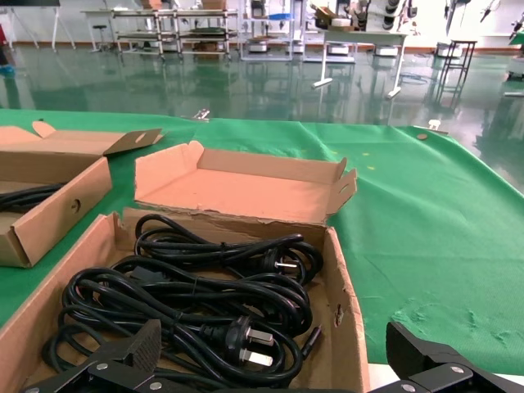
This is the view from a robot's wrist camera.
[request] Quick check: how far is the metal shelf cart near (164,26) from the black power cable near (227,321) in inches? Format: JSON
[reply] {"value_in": 221.2}
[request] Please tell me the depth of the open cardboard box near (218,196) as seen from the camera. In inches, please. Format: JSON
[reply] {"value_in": 17.0}
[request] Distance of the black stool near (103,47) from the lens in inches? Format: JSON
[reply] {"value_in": 204.7}
